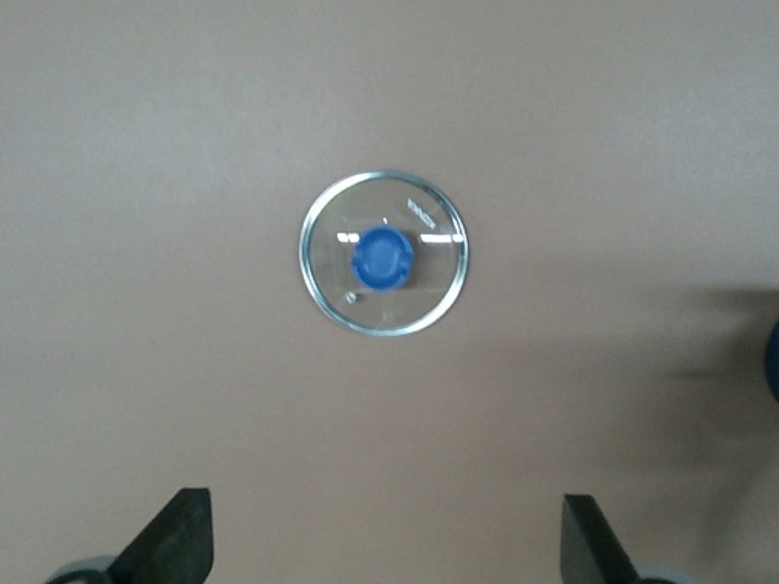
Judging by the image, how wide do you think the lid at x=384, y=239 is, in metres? Something like 0.172 m.
